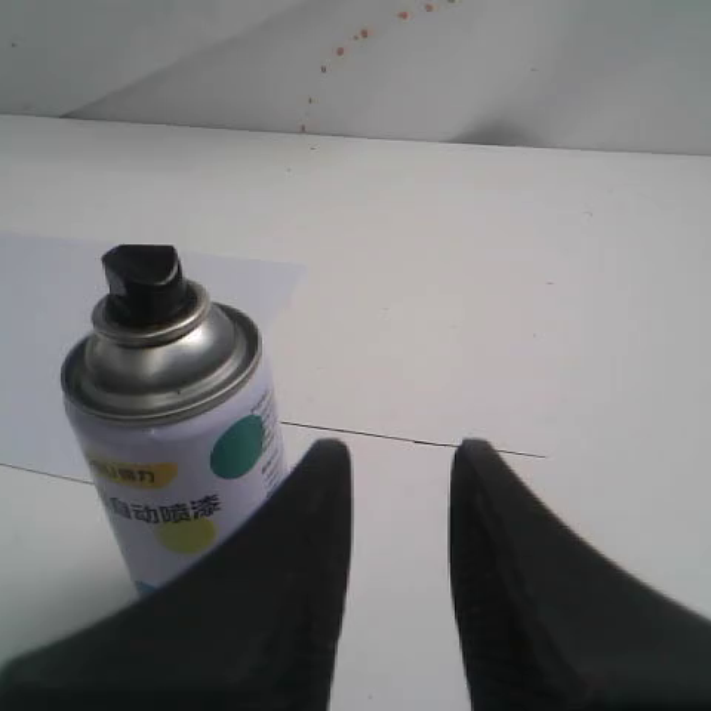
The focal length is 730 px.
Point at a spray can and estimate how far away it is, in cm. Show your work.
Position in the image: (177, 428)
Endpoints: (78, 441), (266, 367)
Size in pixels = √((266 - 78)² + (441 - 367)²) = 202 px
True size ≈ 5.7 cm
Depth = focal length × true size / size in pixels = 730 × 5.7 / 202 = 20.6 cm
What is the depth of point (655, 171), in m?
0.626
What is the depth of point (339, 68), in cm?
67.6
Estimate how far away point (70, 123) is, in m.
0.776
